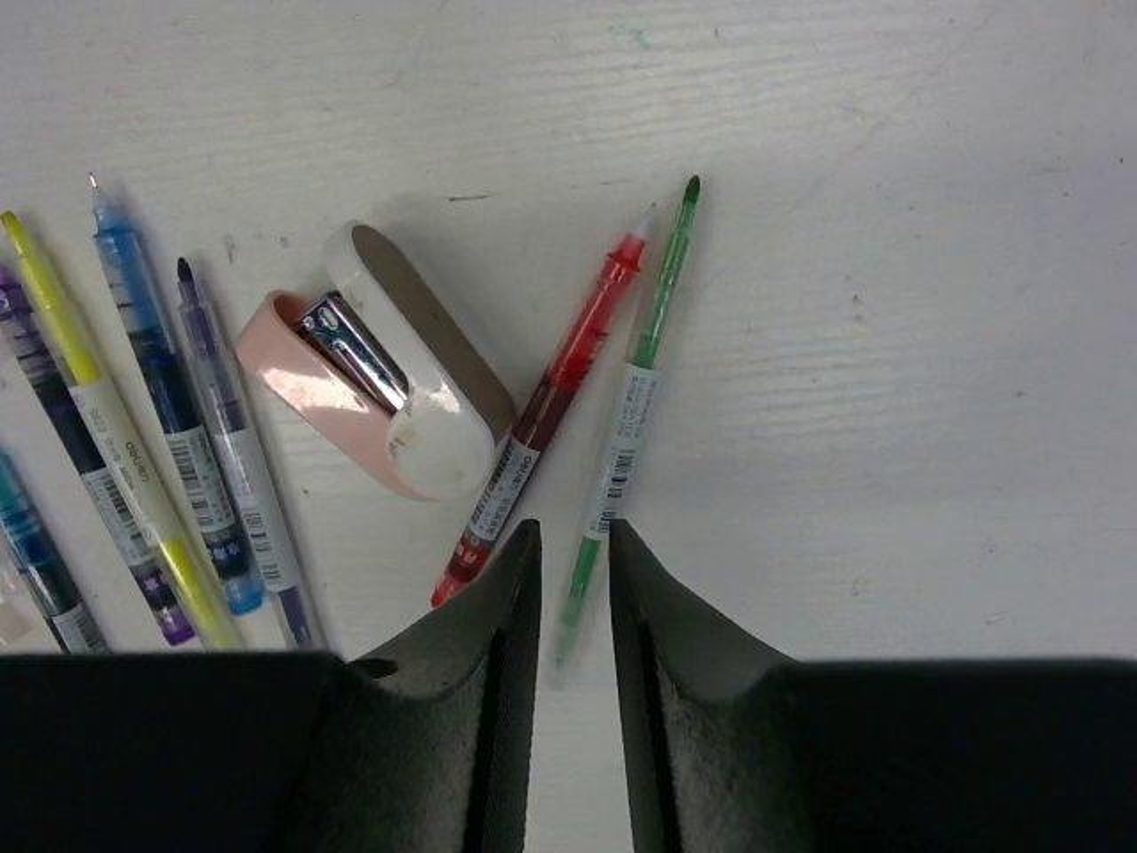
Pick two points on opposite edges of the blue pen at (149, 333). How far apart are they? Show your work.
True size ~ 12.4 cm
Edges: (93, 176), (248, 611)
Size in the image = sqrt((248 - 93)**2 + (611 - 176)**2) = 462 px
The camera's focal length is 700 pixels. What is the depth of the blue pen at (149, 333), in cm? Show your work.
Distance from the camera = focal length * true size / size in the image = 700 * 12.4 / 462 = 18.8 cm
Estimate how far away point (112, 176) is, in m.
0.172
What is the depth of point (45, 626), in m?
0.221
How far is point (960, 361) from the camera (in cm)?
17.1
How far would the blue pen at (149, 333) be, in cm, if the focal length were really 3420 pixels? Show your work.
Distance from the camera = focal length * true size / size in the image = 3420 * 12.4 / 462 = 91.8 cm
